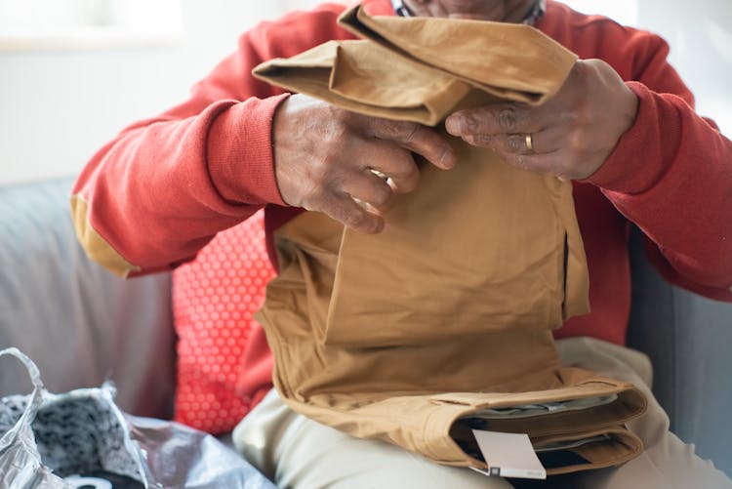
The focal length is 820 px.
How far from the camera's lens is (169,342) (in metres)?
1.22

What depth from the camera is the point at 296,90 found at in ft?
2.17

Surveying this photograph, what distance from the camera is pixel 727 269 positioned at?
34.1 inches

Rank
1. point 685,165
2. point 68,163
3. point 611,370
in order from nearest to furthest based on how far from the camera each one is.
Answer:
point 685,165, point 611,370, point 68,163

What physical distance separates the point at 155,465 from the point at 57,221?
0.41 meters

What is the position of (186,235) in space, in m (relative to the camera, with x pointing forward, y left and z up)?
(0.88, 0.19, 0.01)

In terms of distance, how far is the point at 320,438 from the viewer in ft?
2.78

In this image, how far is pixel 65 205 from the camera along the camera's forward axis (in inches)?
46.4

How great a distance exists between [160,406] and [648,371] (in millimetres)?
680

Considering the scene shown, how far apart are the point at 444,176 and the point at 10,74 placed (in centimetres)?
82

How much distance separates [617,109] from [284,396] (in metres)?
0.43

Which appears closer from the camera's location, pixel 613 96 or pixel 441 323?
pixel 613 96

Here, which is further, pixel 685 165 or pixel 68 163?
pixel 68 163

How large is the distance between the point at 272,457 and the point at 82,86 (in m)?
0.79

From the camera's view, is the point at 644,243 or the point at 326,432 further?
the point at 644,243

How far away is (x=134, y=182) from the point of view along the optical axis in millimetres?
864

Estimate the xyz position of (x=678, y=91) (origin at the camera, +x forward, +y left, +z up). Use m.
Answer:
(0.96, -0.36, 0.18)

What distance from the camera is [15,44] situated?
1256mm

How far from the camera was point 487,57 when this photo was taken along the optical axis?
1.96ft

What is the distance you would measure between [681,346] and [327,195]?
0.55 m

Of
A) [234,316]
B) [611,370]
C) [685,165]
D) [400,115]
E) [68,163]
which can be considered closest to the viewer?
[400,115]

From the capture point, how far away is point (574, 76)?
0.67 m

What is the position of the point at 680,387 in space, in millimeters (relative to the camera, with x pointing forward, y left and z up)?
(1035, -396, -179)
